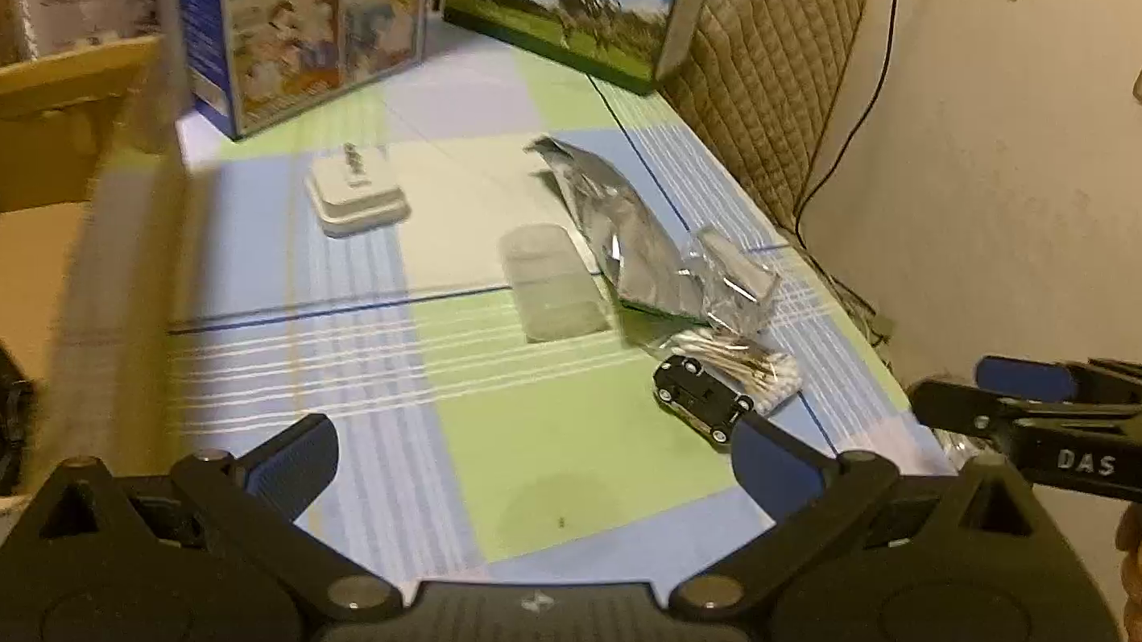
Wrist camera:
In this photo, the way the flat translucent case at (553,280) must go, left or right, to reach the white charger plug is left.
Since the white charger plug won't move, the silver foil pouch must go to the left in the image to meet it.
